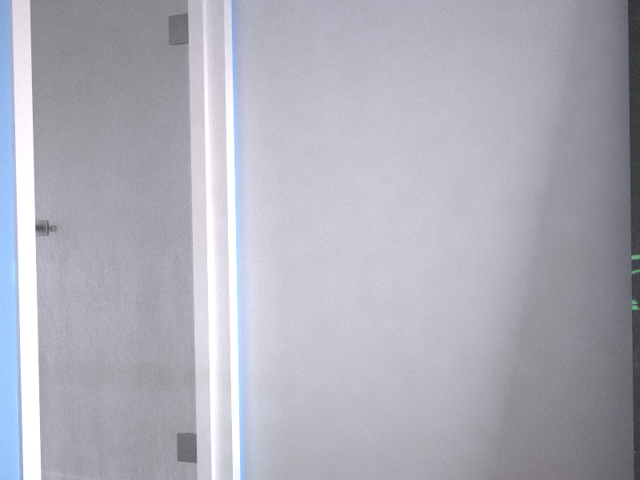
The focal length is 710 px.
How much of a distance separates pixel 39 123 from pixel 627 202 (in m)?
2.11

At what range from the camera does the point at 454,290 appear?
7.49 ft

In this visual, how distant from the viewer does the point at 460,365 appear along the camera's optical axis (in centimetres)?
227

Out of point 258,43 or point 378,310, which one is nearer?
point 378,310

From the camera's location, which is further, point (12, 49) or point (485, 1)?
point (485, 1)

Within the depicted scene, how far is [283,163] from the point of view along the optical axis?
2517mm

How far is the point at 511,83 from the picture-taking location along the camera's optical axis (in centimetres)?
224

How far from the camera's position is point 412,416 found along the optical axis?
91.4 inches

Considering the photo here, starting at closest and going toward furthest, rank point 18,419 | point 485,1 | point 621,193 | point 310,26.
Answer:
point 18,419 → point 621,193 → point 485,1 → point 310,26

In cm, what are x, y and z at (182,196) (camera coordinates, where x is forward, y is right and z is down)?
(254, -49, -16)

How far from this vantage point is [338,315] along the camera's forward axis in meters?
2.42

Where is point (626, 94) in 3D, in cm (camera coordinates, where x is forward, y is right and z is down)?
(212, 89, -42)

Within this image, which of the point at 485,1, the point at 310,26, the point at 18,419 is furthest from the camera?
the point at 310,26

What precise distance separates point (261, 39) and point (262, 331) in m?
1.04

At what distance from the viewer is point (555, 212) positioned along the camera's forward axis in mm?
2177

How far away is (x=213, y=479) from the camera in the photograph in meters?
2.47

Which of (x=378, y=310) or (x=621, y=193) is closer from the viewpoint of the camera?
(x=621, y=193)

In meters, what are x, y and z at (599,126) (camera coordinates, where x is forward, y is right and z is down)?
(2.14, 0.82, -0.33)

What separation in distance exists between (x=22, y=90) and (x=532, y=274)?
1520 millimetres

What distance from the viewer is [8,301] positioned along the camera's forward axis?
156cm

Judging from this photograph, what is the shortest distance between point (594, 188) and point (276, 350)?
3.84 feet

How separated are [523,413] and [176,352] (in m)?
1.20

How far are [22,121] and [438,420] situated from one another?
1525mm
